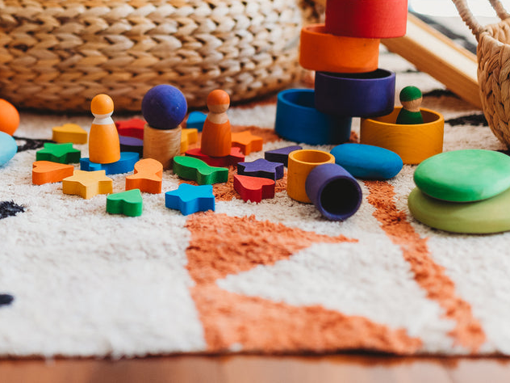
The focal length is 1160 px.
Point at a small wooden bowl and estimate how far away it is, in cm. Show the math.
Pixel: (405, 135)
Endpoints: (359, 131), (443, 139)
Apparent size = √((443 − 359)² + (139 − 131)²) = 84 px
True size ≈ 7.4 cm
Distance from the camera = focal length × true size / apparent size = 1160 × 7.4 / 84 = 102.2 cm
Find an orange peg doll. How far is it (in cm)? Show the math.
Pixel: (217, 126)
Endpoints: (215, 157), (218, 89)
Apparent size = √((218 − 215)² + (157 − 89)²) = 68 px
True size ≈ 5.9 cm
Distance from the camera = focal length × true size / apparent size = 1160 × 5.9 / 68 = 100.6 cm
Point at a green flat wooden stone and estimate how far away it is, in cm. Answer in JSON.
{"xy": [479, 211], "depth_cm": 88.1}
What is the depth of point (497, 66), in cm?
98.5
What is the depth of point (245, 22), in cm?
114.4
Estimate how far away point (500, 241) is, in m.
0.874
